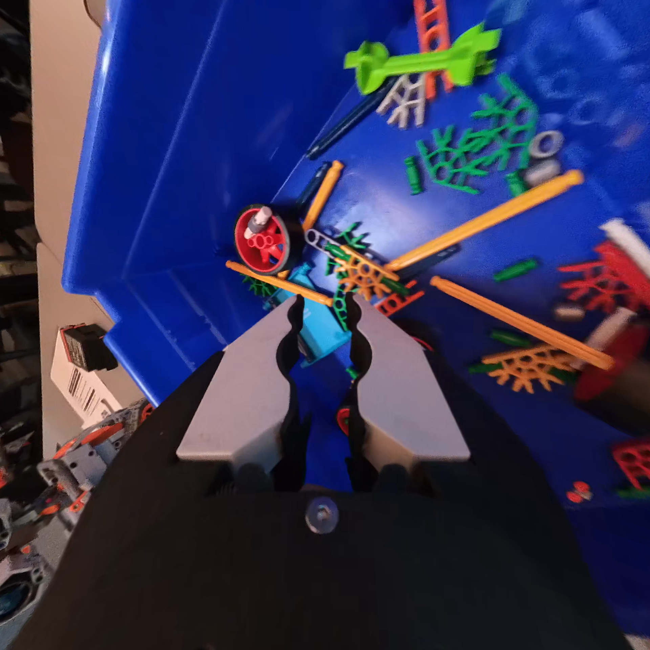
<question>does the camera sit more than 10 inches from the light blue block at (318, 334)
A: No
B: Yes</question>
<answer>A</answer>
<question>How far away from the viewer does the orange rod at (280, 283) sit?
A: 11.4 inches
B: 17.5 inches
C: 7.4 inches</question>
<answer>C</answer>
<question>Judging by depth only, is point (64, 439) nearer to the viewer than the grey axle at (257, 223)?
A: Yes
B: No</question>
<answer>B</answer>
